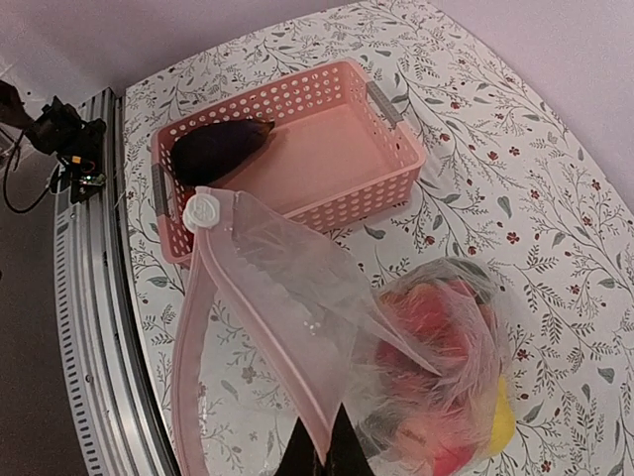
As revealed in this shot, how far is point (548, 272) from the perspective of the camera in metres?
0.345

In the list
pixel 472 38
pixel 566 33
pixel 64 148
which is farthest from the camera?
pixel 472 38

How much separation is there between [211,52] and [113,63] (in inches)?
9.10

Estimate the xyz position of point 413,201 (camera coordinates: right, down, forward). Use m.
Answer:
(0.118, -0.042, 0.407)

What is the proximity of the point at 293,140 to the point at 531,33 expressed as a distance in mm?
447

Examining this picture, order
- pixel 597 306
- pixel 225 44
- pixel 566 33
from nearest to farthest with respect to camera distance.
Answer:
1. pixel 597 306
2. pixel 566 33
3. pixel 225 44

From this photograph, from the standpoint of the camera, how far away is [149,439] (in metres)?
0.315

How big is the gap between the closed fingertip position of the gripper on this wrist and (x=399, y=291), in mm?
258

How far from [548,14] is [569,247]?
36.5cm

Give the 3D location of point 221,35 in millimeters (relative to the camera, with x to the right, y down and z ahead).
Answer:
(-220, -453, 650)

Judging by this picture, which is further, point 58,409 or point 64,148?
point 64,148

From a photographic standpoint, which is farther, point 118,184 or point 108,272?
point 118,184

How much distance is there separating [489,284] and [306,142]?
0.997 feet

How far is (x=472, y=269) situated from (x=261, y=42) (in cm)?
57.5

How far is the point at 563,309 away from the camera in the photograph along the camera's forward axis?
32.3 centimetres

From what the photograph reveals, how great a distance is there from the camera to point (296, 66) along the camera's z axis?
1.796ft

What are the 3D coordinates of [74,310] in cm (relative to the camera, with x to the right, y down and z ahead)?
(-35.4, 10.9, 39.4)

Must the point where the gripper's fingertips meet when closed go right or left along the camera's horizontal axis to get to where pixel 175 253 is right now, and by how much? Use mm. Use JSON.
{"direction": "left", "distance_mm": 151}

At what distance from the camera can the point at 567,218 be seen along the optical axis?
0.370 meters

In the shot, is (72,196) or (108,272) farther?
(72,196)

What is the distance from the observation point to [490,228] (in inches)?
14.92

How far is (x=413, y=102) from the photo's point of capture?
0.479m

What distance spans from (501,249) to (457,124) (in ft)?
0.660

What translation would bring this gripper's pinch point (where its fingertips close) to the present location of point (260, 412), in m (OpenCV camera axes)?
(-0.064, 0.135, 0.229)

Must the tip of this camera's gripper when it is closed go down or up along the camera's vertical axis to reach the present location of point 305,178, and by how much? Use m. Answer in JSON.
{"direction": "up", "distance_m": 0.128}

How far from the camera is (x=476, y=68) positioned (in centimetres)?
50.4

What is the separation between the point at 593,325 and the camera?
30.7 cm
